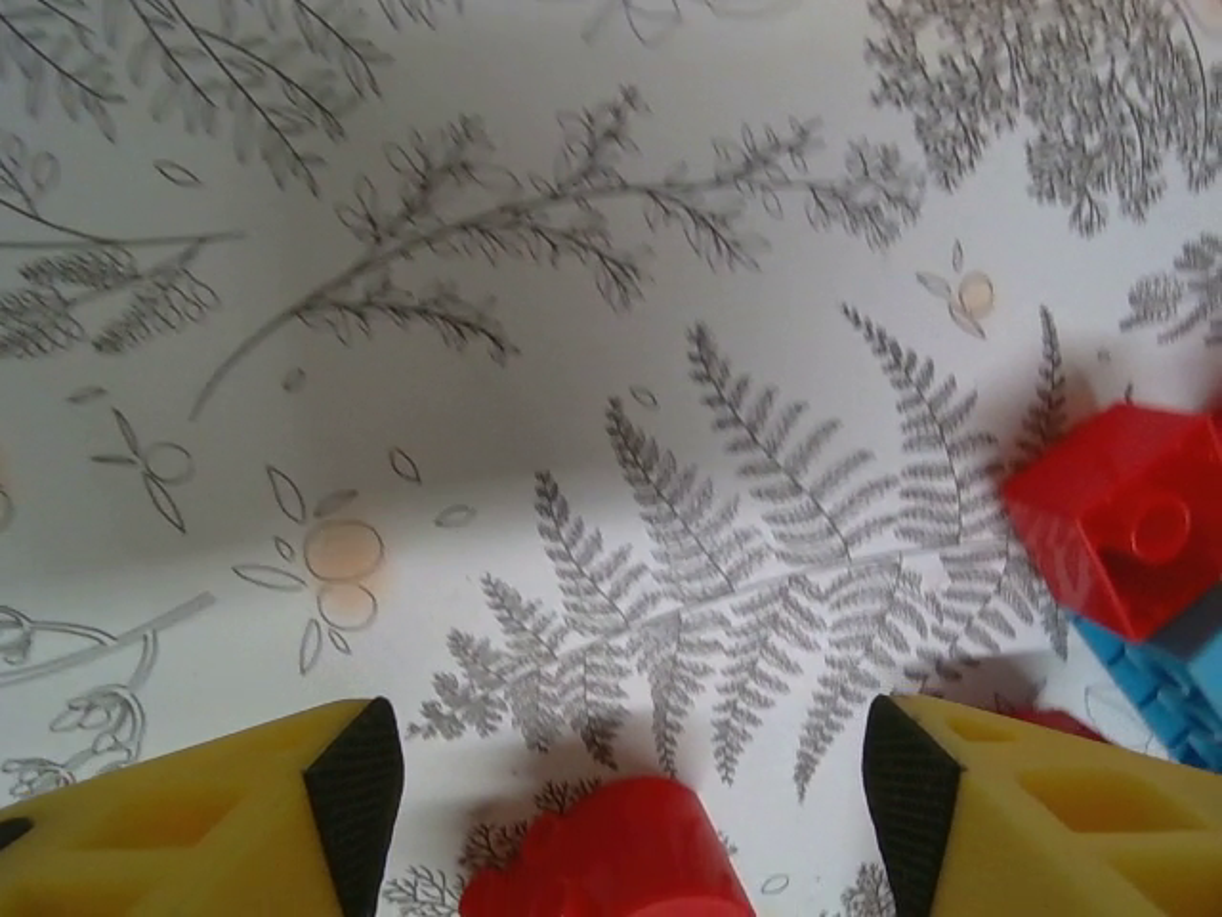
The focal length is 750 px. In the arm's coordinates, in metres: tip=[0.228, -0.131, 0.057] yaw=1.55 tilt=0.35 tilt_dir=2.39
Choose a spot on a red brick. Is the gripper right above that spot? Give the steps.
Red brick: pixel (611, 872)
Where the gripper would land: (570, 601)
Offset right in the image ≈ 0.003 m
Offset up in the image ≈ -0.043 m
Image right, in the arm's axes = (cos(yaw), sin(yaw)) = (cos(1.55), sin(1.55)) = (0.021, 1.000)
Image up, in the arm's axes = (-sin(yaw), cos(yaw)) = (-1.000, 0.021)
Move = offset right · image right + offset up · image up = 0.003 · (0.021, 1.000) + (-0.043) · (-1.000, 0.021) = (0.043, 0.002) m
Target = tip + move = (0.228, -0.131) + (0.043, 0.002) = (0.271, -0.129) m
Distance to move = √(0.043² + 0.002²) = 0.043 m
Lined up (within 0.02 m)? 0.043 ≥ 0.02, so no
